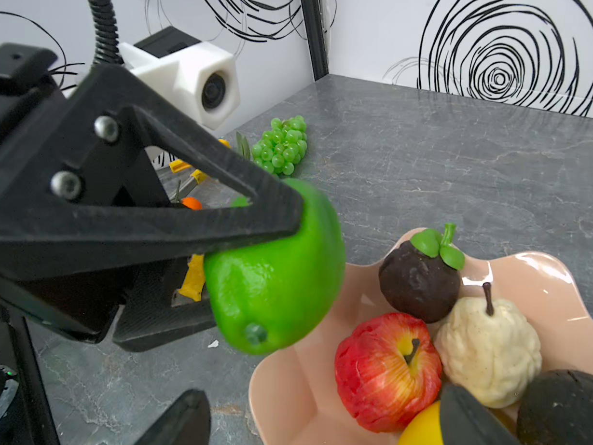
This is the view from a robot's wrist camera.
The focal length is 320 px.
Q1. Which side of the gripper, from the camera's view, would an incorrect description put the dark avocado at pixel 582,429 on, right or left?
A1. left

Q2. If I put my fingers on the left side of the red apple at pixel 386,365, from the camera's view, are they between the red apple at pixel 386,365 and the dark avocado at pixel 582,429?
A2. no

